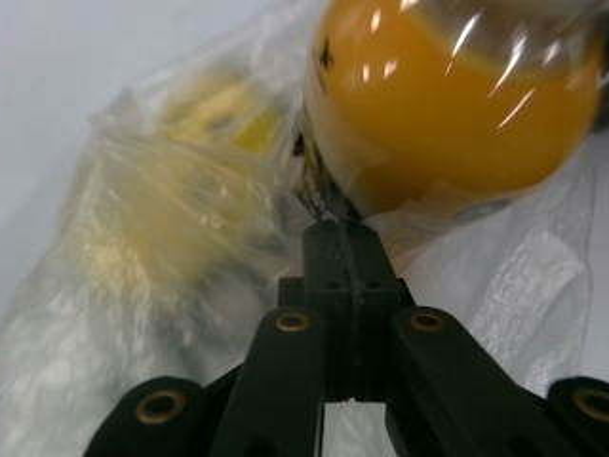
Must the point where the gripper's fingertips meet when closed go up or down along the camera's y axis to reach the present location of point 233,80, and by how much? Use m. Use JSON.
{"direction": "up", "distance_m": 0.085}

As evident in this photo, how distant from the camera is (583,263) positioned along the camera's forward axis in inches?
8.43

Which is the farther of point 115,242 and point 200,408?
point 115,242

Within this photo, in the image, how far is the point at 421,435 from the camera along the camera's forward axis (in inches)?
2.52

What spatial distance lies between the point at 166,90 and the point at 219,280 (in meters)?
0.107

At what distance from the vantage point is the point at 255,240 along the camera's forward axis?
16.9cm

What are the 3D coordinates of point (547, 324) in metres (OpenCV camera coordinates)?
(0.117, 0.046, 0.200)

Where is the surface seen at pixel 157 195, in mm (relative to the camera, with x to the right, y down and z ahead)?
(-63, -14, 175)

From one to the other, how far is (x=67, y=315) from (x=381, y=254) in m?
0.129

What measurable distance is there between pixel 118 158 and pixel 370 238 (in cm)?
13.6

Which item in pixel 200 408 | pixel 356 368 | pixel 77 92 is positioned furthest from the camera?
pixel 77 92

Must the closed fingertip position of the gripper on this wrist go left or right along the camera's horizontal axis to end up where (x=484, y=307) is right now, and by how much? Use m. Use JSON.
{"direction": "right", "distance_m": 0.078}

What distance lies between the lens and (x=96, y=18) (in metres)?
0.231

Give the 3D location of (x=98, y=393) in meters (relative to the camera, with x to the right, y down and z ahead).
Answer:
(-0.073, 0.058, 0.144)

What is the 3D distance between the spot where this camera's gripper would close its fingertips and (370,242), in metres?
0.020

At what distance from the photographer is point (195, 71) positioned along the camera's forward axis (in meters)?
0.218

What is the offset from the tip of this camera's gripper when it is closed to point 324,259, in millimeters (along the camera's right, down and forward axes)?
(-3, -1, -23)

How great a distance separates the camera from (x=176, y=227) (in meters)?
0.171

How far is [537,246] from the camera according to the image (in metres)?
0.216

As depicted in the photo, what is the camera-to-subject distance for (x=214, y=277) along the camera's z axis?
167 millimetres

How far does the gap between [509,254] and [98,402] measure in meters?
0.196

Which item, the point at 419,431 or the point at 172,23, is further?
the point at 172,23

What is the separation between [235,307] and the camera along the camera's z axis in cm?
16.7

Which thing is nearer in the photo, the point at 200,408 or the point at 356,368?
the point at 200,408

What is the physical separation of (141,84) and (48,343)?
132mm

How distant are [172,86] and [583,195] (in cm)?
23.0

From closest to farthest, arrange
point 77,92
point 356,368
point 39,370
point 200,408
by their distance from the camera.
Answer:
point 200,408, point 356,368, point 39,370, point 77,92
